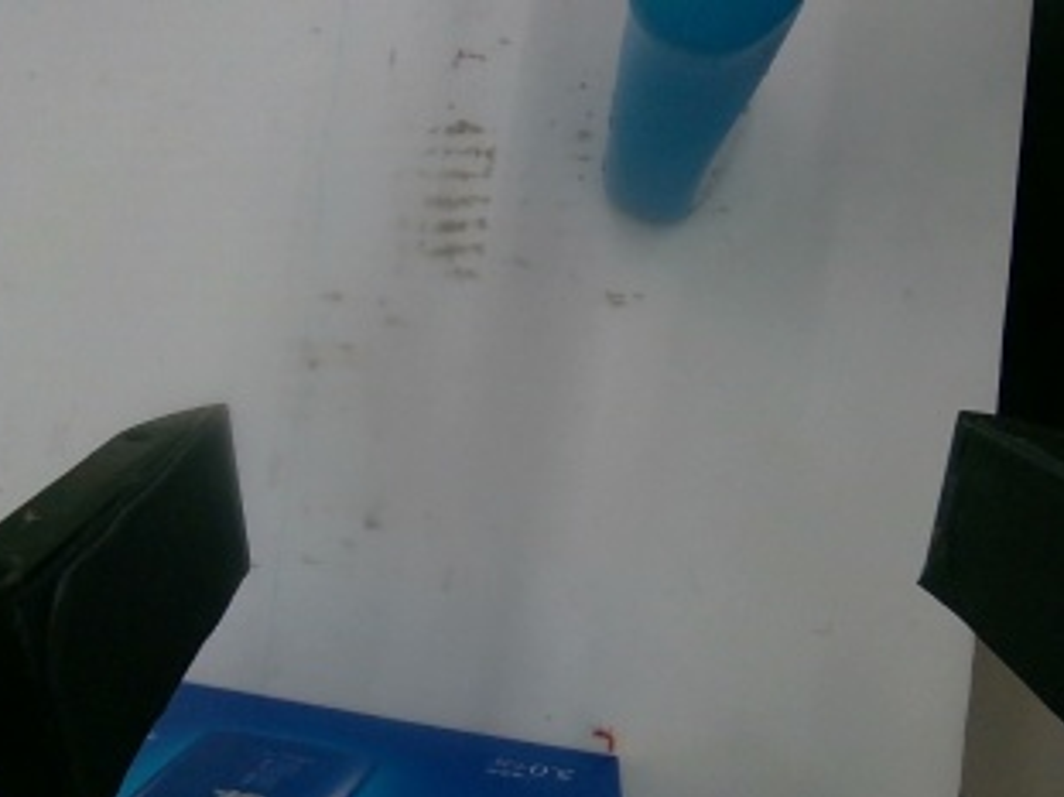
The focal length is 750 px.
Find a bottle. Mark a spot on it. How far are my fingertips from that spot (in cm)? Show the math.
Where the fingertips would meet: at (573, 460), depth ≈ 11.4 cm
Bottle: at (682, 104), depth ≈ 22.4 cm
Ahead = object depth - fingertip depth = 22.4 - 11.4 = 11.0 cm
Right of the fingertips ≈ 4.2 cm
Down from the fingertips ≈ -10.0 cm
Straight-line distance = √(ahead² + right² + down²) = √(11.0² + 4.2² + (-10.0)²) = 15.4 cm
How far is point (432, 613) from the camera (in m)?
0.32
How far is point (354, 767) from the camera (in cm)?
27.1
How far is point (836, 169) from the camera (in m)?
0.32
